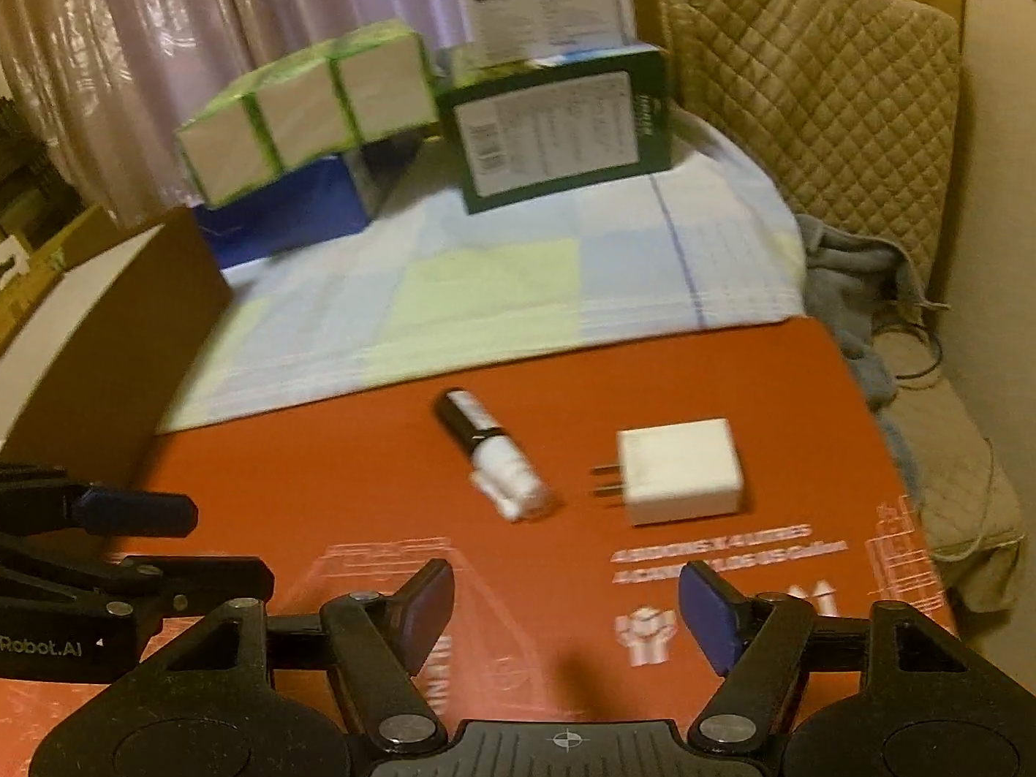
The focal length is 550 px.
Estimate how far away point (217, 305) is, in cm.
45.0
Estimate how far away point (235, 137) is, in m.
0.379
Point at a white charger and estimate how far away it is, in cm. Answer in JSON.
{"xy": [679, 470], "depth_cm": 23.8}
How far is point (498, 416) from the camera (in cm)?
31.3
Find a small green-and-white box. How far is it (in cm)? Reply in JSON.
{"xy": [379, 61], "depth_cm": 38.2}
